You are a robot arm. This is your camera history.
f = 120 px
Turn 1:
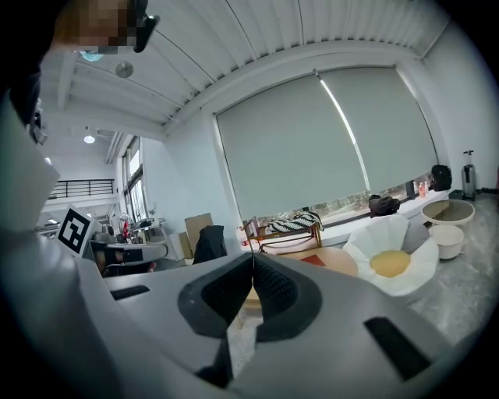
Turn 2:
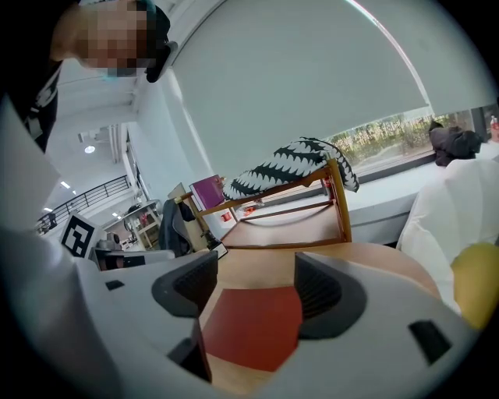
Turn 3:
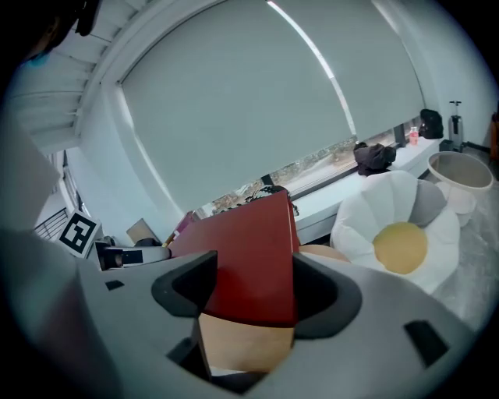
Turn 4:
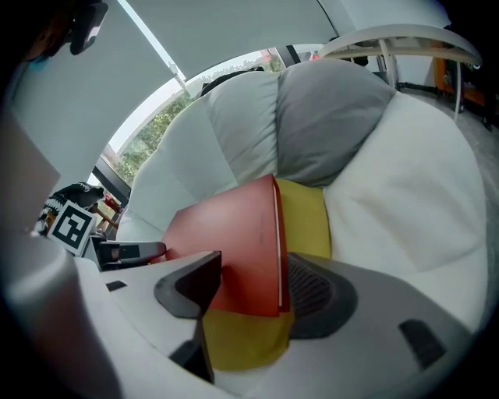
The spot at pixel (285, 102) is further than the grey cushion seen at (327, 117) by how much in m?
0.05
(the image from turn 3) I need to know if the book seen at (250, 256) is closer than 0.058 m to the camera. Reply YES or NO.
NO.
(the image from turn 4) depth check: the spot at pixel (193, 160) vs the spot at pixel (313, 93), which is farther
spot at pixel (193, 160)
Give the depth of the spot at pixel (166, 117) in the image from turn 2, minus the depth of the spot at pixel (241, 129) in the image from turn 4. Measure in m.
0.65
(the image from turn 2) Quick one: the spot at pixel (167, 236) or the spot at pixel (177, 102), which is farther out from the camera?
spot at pixel (177, 102)
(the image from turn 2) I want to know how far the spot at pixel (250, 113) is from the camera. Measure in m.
0.73
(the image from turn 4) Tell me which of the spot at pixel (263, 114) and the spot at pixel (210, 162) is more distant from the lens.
spot at pixel (210, 162)
